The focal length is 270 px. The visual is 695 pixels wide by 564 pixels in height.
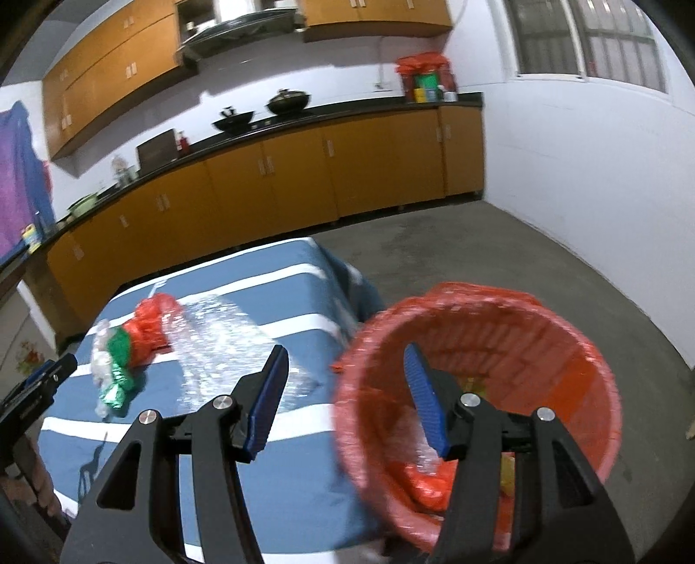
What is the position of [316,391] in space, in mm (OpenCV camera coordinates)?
(-29, 103, 236)

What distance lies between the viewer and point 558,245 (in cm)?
120.0

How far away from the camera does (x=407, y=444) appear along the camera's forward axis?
204 millimetres

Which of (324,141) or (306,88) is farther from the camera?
(306,88)

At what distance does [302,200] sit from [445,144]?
1052 mm

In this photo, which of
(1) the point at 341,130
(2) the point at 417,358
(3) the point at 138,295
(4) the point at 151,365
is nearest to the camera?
(2) the point at 417,358

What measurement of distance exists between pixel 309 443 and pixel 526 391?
11.55 inches

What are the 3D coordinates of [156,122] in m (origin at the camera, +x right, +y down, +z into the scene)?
(-1.606, -1.349, 1.521)

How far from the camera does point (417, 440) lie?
20.8 centimetres

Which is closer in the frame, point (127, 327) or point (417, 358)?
point (417, 358)

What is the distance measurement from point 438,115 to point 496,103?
1.442ft

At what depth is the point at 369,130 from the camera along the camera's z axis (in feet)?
4.851

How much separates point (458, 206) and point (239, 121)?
5.544 ft

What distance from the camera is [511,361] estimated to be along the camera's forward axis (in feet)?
0.986

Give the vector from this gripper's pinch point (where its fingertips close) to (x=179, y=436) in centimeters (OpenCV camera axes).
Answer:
(-5.0, 0.8, -7.3)

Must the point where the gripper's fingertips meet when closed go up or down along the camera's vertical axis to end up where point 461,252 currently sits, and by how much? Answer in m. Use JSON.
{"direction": "up", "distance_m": 0.193}

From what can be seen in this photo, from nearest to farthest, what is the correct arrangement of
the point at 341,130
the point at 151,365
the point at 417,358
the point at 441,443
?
the point at 441,443, the point at 417,358, the point at 151,365, the point at 341,130

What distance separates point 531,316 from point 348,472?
0.857 feet

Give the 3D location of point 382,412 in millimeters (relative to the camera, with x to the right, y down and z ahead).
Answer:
(33, 122, 228)

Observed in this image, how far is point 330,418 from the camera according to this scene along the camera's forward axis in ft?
0.687

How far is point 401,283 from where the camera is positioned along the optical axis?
1.196 m

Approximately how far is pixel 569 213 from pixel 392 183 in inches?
45.25

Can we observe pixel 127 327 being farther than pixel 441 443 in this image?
Yes

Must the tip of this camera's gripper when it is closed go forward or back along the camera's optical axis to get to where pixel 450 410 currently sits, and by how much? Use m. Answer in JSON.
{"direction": "back", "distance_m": 0.052}

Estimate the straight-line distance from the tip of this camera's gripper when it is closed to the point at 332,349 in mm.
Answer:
167

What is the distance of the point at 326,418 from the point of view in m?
0.210

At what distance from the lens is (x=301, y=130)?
1.414 m
